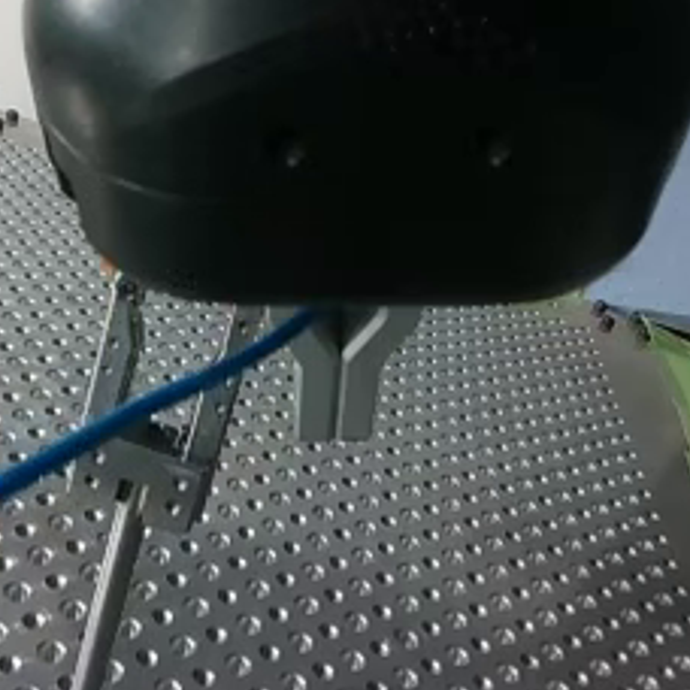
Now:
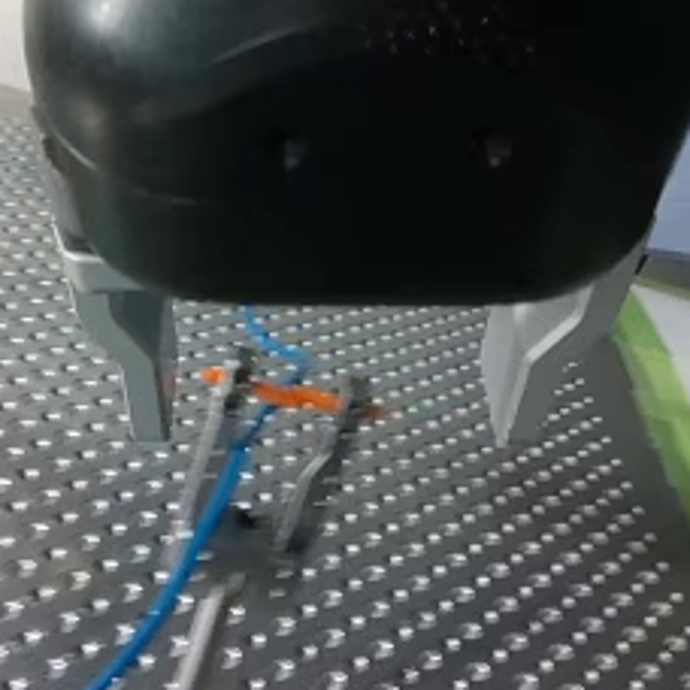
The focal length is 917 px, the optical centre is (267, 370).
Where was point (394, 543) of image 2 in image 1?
[389, 594]
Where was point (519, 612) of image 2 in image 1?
[520, 681]
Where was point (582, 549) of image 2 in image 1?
[605, 623]
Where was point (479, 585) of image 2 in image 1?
[480, 649]
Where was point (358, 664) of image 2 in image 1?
out of view
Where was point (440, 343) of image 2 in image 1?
[481, 404]
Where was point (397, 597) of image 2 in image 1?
[386, 645]
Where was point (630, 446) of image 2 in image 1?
[679, 526]
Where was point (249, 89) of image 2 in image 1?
on the gripper
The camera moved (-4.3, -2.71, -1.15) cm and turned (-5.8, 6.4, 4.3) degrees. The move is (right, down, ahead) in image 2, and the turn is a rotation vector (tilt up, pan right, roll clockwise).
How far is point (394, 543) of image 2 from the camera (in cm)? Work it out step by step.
In image 1: (389, 594)
Lens distortion: small
Corrected for the turn = (389, 594) rotated by (5.8, -6.4, -4.3) degrees = (297, 490)
Shift in x = 297 − 394 = -97 px
Pixels from centre = 297 − 267 = 30 px
Depth = (focal length × move right − pixels from centre × move ahead) ÷ shift = (917 × (-4.3) − 30 × (-1.15)) ÷ (-97) = (-3943.1 − (-34.5)) ÷ (-97) = -3908.6 ÷ (-97) = 40.3 cm
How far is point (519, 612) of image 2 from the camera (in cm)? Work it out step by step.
In image 1: (520, 681)
Lens distortion: small
Corrected for the turn = (520, 681) rotated by (5.8, -6.4, -4.3) degrees = (425, 559)
Shift in x = 425 − 519 = -94 px
Pixels from centre = 425 − 267 = 158 px
Depth = (focal length × move right − pixels from centre × move ahead) ÷ shift = (917 × (-4.3) − 158 × (-1.15)) ÷ (-94) = (-3943.1 − (-181.7)) ÷ (-94) = -3761.4 ÷ (-94) = 40.0 cm
